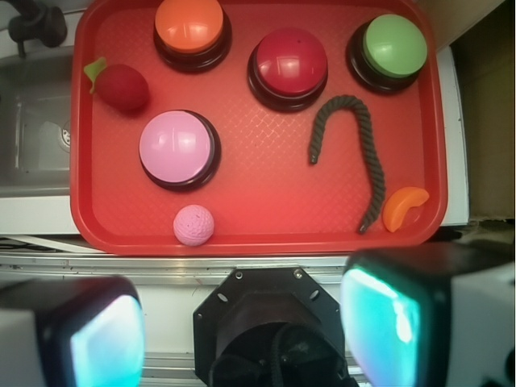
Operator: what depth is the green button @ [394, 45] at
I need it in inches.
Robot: 10.5in
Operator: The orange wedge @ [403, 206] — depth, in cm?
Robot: 28.8cm
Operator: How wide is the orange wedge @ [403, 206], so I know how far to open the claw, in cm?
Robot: 2.5cm
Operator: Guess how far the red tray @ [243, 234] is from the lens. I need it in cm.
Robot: 29.3cm
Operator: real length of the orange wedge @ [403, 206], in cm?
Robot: 5.8cm
